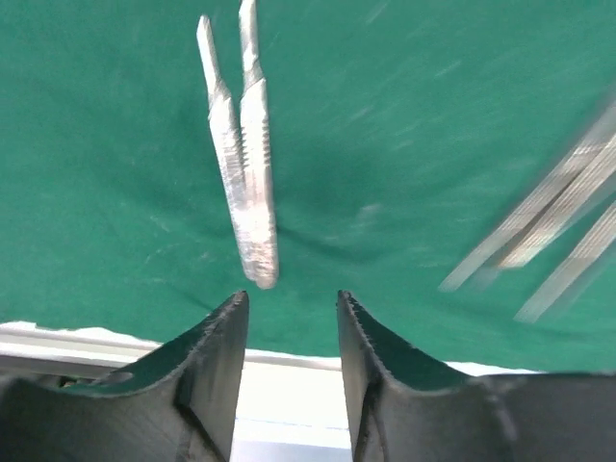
### Give the lateral move that would center the gripper on the tweezers at pixel (243, 158). [inches] Answer in JSON. Count right as positive.
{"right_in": -0.9}

### How far off is the tweezers at pixel (243, 158) from whoever took this picture, in inches? Answer in JSON.
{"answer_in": 6.8}

